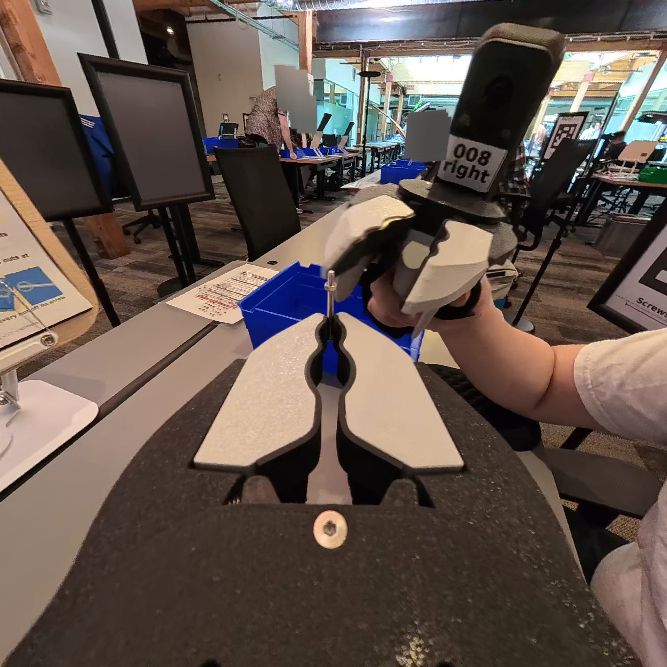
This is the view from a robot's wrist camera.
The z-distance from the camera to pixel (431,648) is 3.8cm.
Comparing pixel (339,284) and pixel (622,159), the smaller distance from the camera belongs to pixel (339,284).
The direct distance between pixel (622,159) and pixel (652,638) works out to 549.5cm.
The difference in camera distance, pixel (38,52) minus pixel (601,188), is -180.5cm.
